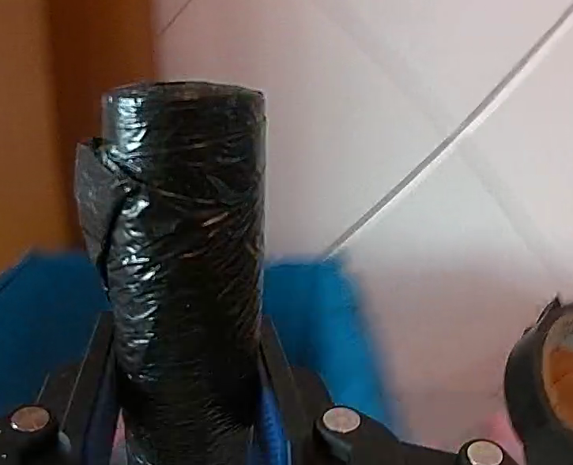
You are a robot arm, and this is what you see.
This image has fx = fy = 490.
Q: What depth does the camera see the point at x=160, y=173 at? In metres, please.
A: The camera is 0.078m from the point at x=160, y=173.
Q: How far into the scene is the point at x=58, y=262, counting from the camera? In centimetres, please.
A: The camera is 57.7cm from the point at x=58, y=262.
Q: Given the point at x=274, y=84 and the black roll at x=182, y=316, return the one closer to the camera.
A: The black roll at x=182, y=316, I think.
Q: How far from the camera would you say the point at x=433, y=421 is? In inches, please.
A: Its depth is about 28.3in.
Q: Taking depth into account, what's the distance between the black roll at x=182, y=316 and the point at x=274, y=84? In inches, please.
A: Somewhere around 24.4in.
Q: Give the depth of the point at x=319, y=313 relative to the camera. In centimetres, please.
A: Its depth is about 57.5cm.
